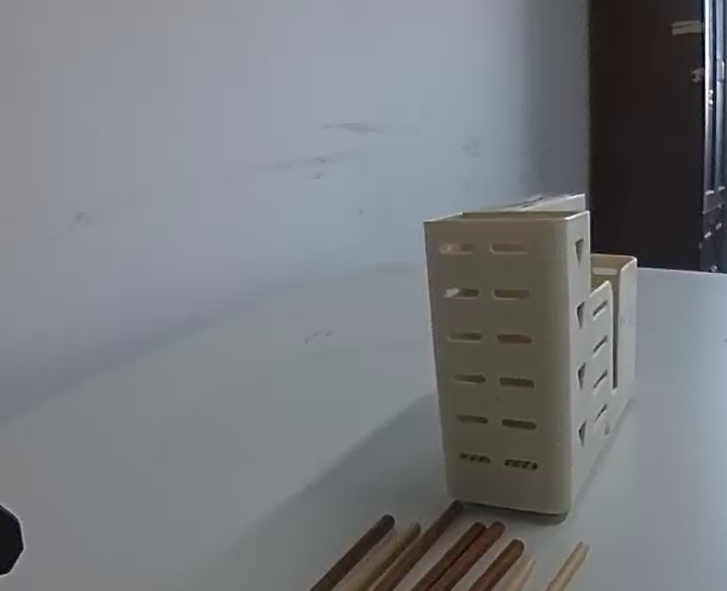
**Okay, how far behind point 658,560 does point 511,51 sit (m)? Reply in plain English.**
My estimate is 1.451 meters.

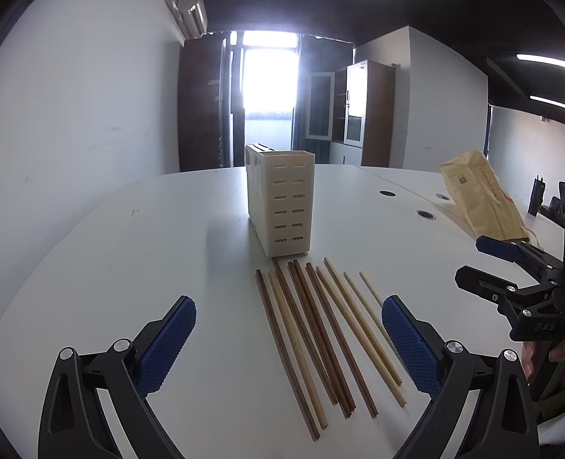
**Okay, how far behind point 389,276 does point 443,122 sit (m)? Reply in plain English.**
My estimate is 1.630 meters.

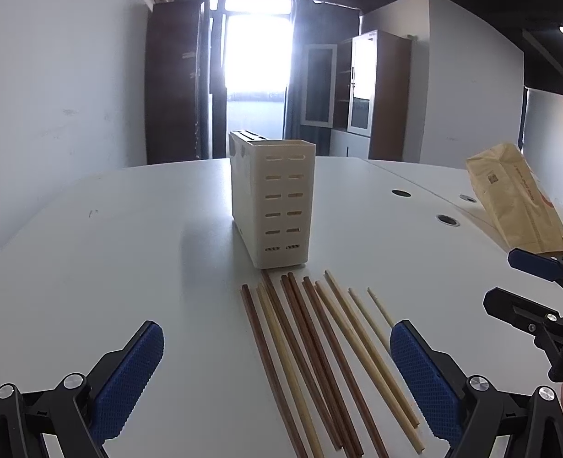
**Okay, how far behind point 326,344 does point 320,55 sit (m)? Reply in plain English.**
My estimate is 2.377 meters.

